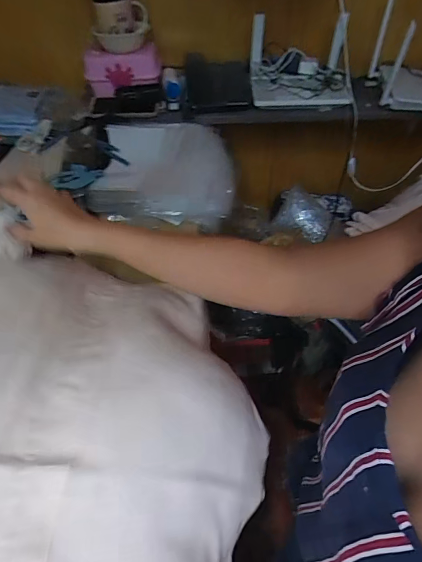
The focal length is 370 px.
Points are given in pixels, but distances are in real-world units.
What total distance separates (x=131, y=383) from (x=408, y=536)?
26.9 centimetres

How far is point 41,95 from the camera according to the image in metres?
0.855

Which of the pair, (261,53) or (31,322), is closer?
(31,322)

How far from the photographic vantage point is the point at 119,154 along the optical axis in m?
0.776

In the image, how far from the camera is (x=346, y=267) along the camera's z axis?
0.316 m

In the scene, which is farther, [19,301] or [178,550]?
[19,301]

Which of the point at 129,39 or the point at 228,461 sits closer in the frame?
the point at 228,461

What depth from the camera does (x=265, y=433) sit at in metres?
0.447

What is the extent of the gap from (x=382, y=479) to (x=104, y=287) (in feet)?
1.338

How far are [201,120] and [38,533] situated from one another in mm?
811

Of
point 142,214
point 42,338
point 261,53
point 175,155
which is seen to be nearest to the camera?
point 42,338

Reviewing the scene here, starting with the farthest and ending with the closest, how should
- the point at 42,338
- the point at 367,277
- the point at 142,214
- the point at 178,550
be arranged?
the point at 142,214 > the point at 42,338 > the point at 178,550 > the point at 367,277

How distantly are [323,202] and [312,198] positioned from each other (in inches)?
1.52

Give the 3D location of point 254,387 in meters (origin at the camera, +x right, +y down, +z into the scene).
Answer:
(0.153, 0.372, 1.277)

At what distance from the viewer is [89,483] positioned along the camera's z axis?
308mm

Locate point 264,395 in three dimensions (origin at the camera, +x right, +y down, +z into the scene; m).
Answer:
(0.189, 0.404, 1.284)

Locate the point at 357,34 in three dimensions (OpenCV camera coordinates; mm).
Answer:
(335, -564, 837)

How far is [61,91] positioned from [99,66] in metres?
0.110

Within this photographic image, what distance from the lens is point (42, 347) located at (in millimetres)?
380

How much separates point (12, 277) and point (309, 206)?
0.882m

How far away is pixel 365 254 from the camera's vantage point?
305 mm

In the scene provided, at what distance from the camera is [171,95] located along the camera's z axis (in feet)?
2.936

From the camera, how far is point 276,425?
128.6 centimetres
